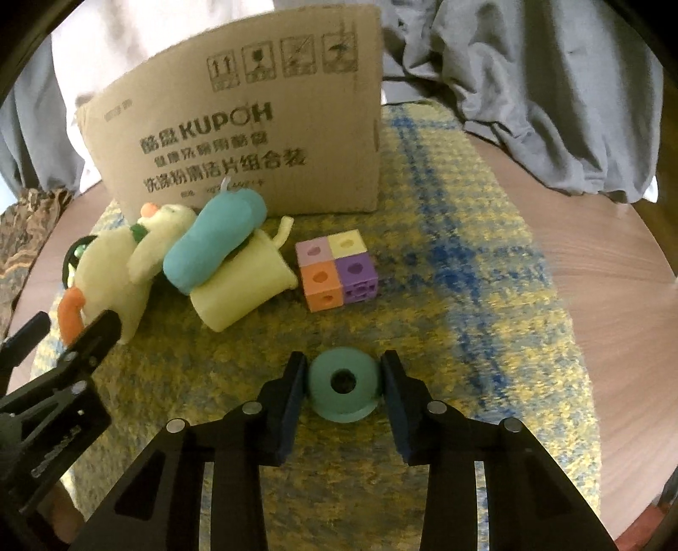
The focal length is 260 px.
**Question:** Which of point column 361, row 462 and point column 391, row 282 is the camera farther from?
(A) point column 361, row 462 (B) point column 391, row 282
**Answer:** (B)

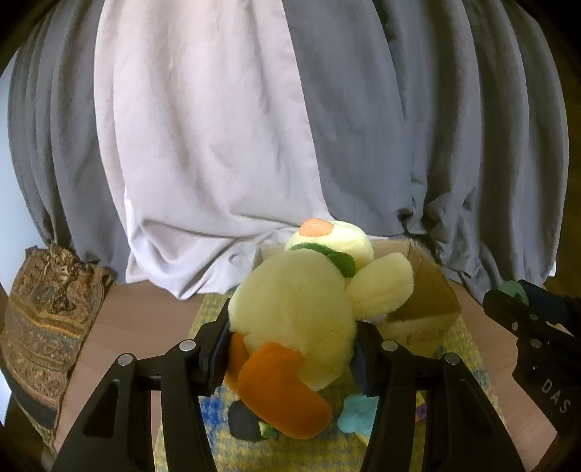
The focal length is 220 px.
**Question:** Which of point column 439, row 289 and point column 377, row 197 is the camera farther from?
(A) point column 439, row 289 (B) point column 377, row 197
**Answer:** (B)

